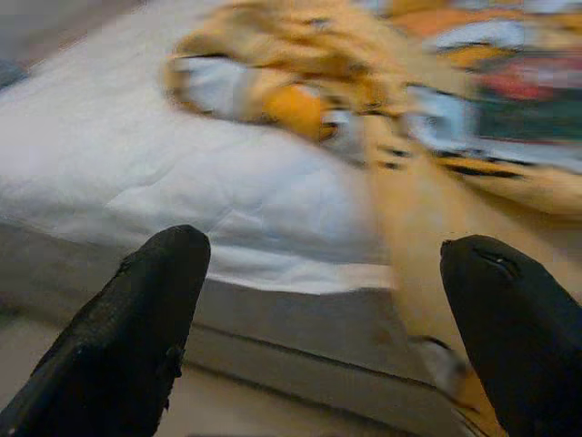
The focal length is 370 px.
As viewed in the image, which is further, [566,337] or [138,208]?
[138,208]

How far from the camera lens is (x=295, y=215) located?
411 millimetres

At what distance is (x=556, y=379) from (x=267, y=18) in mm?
545

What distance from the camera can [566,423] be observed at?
62mm

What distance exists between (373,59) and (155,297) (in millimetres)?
381

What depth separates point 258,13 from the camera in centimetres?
50.7

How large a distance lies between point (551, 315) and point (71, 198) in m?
0.65

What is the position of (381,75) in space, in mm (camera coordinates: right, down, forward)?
(89, -146, 374)

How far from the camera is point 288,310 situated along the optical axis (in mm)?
487

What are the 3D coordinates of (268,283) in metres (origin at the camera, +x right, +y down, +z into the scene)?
(-0.029, 0.075, 0.449)

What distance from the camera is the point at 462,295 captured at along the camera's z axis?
90 millimetres

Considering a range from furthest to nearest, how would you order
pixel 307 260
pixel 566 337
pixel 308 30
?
pixel 308 30
pixel 307 260
pixel 566 337

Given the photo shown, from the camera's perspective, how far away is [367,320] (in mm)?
430

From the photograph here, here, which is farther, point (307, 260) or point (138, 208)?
point (138, 208)

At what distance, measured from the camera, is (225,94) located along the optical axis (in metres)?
0.52

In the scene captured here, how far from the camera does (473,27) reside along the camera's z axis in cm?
53.6

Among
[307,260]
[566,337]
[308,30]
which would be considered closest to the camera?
[566,337]

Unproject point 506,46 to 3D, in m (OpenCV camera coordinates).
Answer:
(0.271, -0.221, 0.471)

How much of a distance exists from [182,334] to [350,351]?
0.46m

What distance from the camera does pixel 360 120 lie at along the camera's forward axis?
387 mm

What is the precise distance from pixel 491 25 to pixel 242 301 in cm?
52.6

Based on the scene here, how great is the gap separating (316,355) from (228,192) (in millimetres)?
277

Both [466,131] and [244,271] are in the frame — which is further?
[244,271]
